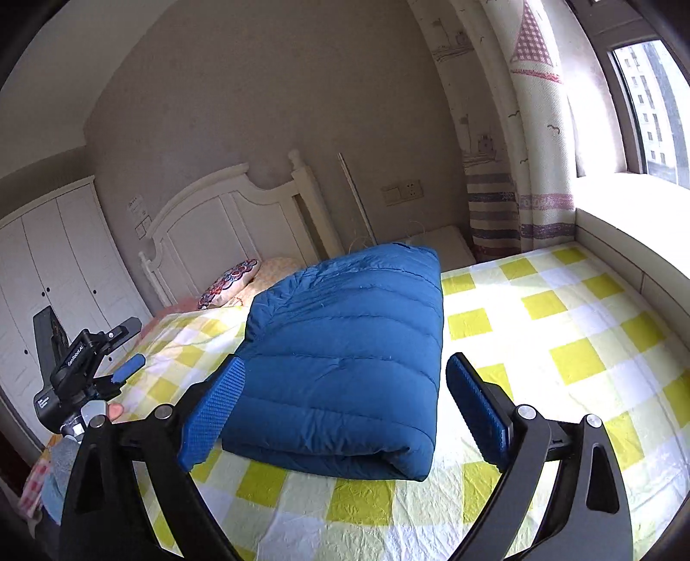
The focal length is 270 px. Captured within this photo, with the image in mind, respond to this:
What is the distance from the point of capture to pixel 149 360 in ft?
1.66

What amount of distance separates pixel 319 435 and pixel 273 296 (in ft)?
0.80

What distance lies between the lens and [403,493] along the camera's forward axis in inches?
7.04

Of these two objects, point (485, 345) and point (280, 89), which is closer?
point (485, 345)

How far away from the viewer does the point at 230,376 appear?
9.4 centimetres

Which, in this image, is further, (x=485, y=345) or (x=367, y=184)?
(x=367, y=184)

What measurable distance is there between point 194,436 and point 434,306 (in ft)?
0.93

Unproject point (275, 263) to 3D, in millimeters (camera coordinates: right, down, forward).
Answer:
(-363, -110, 1310)

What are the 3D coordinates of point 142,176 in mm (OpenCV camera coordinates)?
(-1512, -805, 1403)

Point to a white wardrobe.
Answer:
(56, 259)

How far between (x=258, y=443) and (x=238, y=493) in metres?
0.10

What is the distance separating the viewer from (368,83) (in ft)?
2.92

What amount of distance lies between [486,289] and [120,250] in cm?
280.6

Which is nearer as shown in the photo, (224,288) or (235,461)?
(235,461)

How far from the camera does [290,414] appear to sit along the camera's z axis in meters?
0.21

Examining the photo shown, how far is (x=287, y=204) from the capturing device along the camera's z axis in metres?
1.20

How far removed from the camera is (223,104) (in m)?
1.06

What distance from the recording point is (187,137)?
1190mm

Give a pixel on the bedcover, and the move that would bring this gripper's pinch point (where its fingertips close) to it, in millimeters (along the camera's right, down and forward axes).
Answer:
(561,337), offset (254, 25, 107)
